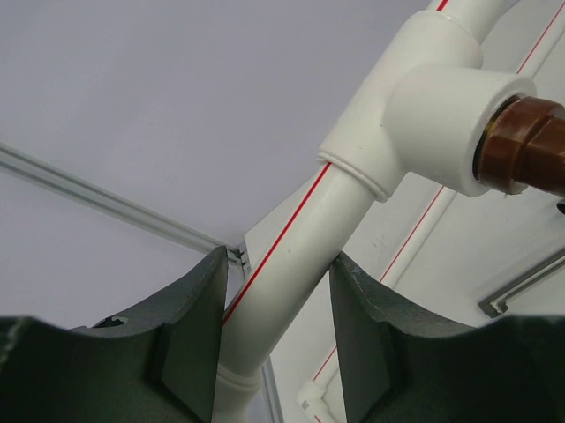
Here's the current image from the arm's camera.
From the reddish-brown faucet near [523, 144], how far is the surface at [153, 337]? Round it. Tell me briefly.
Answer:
4in
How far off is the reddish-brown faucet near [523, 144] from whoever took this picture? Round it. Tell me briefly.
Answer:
Depth: 4in.
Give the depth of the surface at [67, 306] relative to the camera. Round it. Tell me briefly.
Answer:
I'd say 18in.
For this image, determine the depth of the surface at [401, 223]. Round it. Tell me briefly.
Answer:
I'd say 21in.
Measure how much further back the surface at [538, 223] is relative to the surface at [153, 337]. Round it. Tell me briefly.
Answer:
I'd say 13in.
